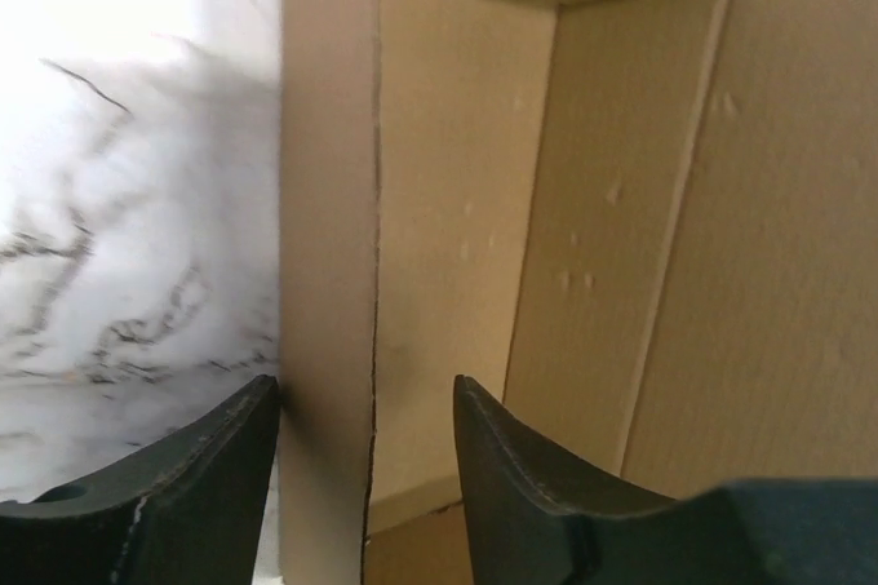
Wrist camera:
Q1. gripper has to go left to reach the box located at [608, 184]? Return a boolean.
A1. false

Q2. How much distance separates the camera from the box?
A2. around 159 millimetres

